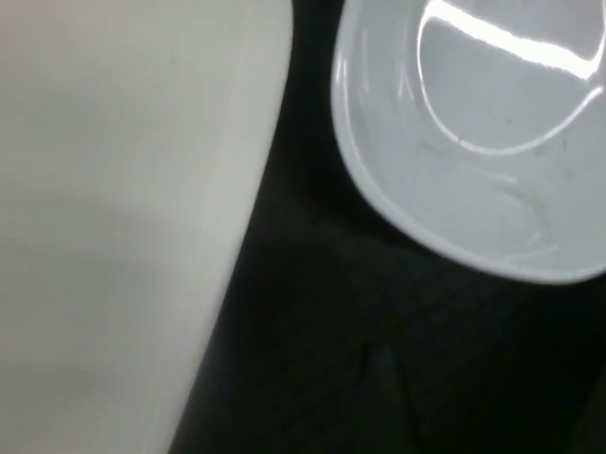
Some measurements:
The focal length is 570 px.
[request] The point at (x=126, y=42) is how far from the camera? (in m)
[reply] That's 0.161 meters.
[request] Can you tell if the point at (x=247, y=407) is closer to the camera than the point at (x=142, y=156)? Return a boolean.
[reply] false
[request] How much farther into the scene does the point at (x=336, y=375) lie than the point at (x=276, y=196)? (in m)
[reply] Roughly 0.029 meters.
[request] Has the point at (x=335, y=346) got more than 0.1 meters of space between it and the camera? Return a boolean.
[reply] true
